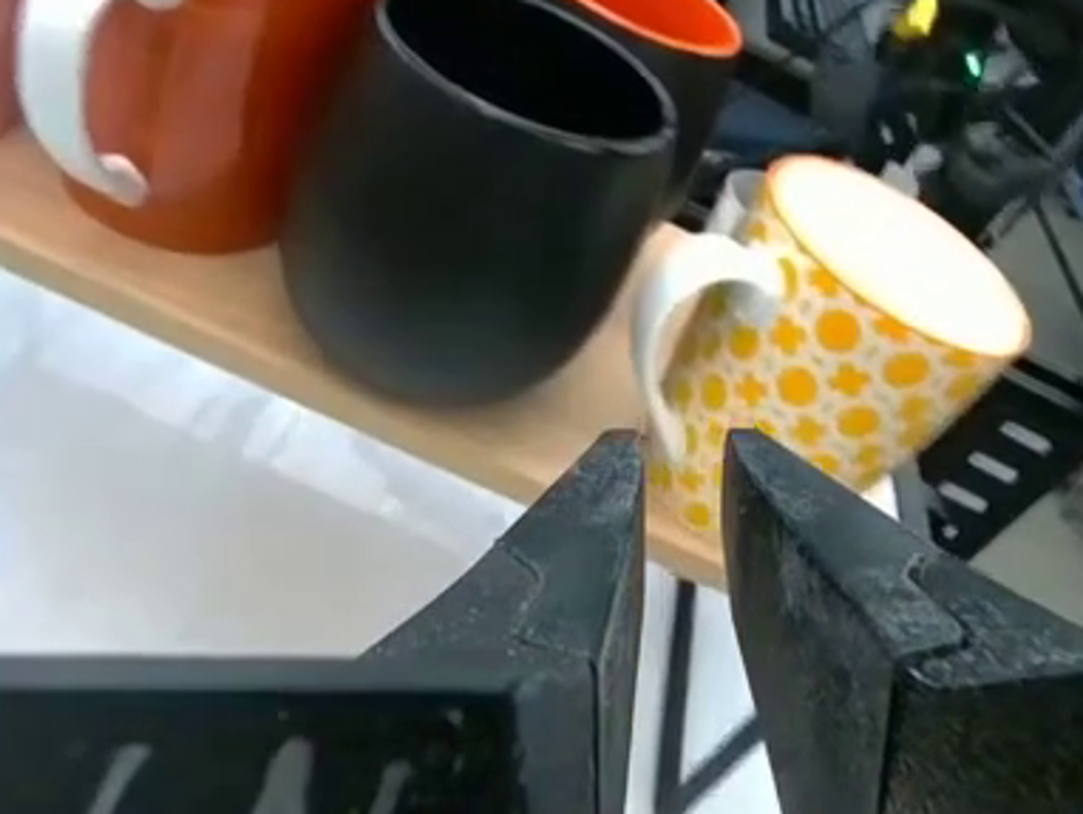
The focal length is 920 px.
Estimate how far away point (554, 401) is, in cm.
32.4
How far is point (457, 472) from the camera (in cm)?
29.5
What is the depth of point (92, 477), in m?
0.393
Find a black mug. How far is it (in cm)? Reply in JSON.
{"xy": [469, 188], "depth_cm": 22.6}
